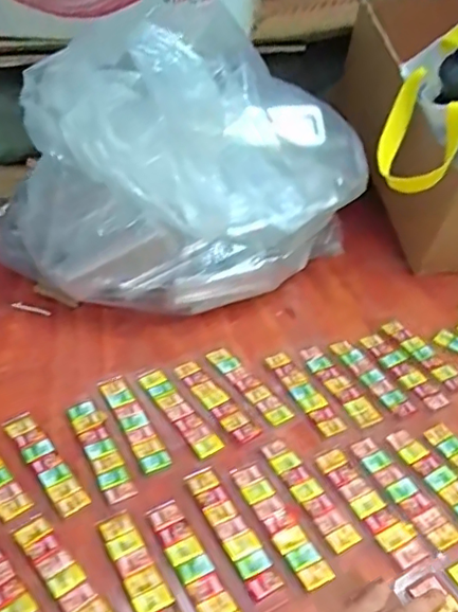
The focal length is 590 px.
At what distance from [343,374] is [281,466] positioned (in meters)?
0.144

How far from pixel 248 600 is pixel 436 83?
551mm

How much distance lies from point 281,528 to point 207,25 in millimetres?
567

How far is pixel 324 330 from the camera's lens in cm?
68.3

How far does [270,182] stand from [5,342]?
0.343m

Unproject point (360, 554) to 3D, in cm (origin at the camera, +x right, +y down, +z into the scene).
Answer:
(10.6, 20.0, 47.2)

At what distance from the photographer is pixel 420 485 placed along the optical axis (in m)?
0.524

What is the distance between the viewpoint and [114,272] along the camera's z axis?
64.0 cm

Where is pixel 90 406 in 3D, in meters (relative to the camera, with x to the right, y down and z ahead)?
(-0.136, 0.099, 0.579)

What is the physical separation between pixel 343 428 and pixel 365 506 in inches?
3.50

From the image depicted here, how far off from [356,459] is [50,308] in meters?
0.401

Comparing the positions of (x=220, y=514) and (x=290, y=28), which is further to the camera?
(x=290, y=28)

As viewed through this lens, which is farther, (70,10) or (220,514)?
(70,10)

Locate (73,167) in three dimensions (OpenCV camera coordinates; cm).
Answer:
(-15.9, -14.1, 61.0)

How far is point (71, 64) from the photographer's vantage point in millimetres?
582

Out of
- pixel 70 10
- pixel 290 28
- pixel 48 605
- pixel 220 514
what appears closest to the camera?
pixel 48 605

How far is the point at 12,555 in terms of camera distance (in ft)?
1.487

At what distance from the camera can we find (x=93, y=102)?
60.0 centimetres

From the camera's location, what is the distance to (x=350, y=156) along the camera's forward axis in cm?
74.3

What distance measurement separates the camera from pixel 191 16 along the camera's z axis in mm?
701

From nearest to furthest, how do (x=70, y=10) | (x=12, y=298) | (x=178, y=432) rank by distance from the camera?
(x=178, y=432), (x=12, y=298), (x=70, y=10)

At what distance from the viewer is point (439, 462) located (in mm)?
545

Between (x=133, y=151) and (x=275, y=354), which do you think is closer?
(x=133, y=151)
